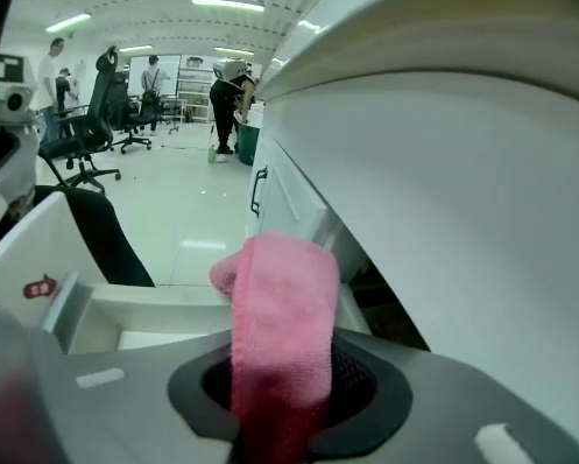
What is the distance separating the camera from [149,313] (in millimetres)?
112

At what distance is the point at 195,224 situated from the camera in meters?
1.241

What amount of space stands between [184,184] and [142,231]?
0.728 m

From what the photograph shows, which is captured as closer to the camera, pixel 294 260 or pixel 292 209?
pixel 294 260

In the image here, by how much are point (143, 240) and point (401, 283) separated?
4.632 ft

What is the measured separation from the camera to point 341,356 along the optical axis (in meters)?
0.069

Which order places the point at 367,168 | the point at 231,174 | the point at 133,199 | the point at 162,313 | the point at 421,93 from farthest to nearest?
the point at 231,174 > the point at 133,199 > the point at 162,313 > the point at 367,168 > the point at 421,93

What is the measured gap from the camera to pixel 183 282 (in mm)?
882

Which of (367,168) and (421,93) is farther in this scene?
(367,168)

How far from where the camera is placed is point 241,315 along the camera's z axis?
0.068m

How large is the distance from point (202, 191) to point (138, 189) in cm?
66.2

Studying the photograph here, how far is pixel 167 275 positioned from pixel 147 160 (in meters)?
1.961

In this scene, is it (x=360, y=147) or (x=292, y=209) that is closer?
(x=360, y=147)

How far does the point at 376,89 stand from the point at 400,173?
5.4cm

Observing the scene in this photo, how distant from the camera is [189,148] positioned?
242.8 centimetres

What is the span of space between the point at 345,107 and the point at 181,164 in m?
2.440

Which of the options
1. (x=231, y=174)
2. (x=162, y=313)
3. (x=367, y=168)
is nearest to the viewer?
(x=367, y=168)

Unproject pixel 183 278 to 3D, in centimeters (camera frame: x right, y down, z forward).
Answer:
(-60.7, 26.0, 90.3)

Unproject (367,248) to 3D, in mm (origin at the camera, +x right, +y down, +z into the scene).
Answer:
(40, 9, 86)

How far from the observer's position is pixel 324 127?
0.138 metres

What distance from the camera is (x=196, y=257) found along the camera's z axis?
40.62 inches

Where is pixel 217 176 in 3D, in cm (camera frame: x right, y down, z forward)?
(-82.8, -63.8, 190.0)

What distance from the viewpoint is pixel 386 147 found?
0.074 m
